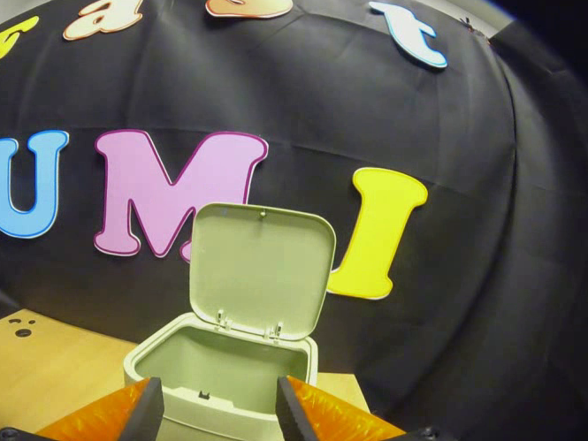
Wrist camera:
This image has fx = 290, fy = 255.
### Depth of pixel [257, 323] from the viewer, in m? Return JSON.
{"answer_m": 0.378}

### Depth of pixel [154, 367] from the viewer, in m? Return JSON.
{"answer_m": 0.278}

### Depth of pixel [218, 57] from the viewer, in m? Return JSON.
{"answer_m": 0.483}

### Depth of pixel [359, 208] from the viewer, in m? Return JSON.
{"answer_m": 0.546}

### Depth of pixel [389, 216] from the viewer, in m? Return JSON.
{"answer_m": 0.544}

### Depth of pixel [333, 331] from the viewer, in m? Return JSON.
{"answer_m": 0.615}

